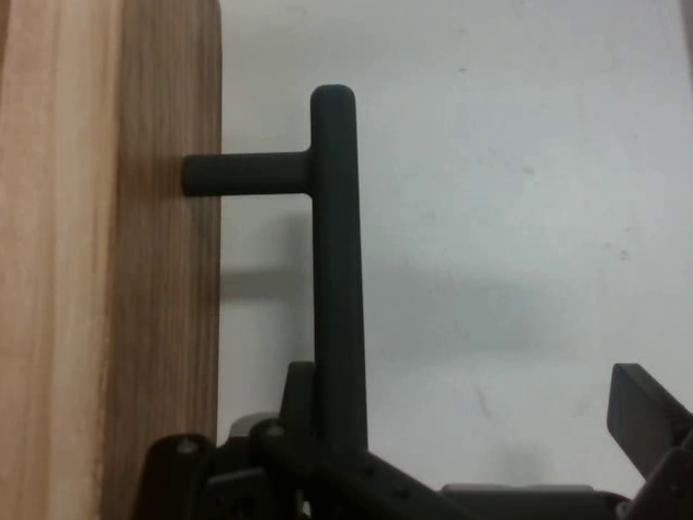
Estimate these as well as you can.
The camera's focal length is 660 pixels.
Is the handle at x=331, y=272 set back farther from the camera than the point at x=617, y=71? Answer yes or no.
No.
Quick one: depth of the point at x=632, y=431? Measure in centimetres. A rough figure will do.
About 16 centimetres.
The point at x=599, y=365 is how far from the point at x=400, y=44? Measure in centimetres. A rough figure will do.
About 16 centimetres.
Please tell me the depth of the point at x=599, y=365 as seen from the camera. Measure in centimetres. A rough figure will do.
About 26 centimetres.
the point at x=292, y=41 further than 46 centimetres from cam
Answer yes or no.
No.
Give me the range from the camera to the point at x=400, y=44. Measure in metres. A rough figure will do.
About 0.30 metres.
